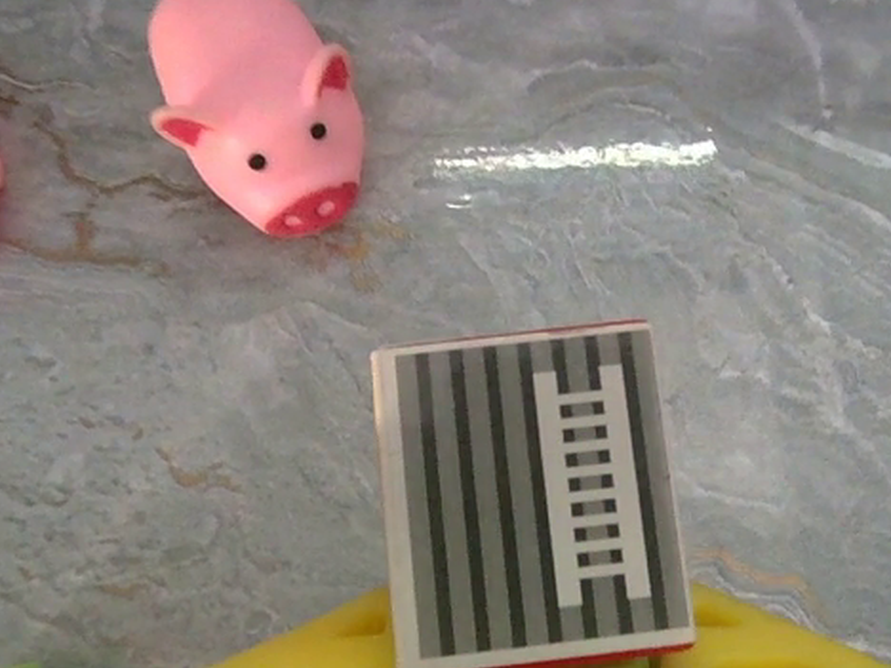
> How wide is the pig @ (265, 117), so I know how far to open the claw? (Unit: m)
About 0.031m.
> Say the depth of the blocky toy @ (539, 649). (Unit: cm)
It's 6.5cm away.
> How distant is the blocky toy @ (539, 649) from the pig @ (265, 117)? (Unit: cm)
It comes to 9.5cm.
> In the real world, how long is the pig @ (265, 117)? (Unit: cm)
4.7cm or so.
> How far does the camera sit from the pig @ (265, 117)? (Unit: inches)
Maybe 4.7in.
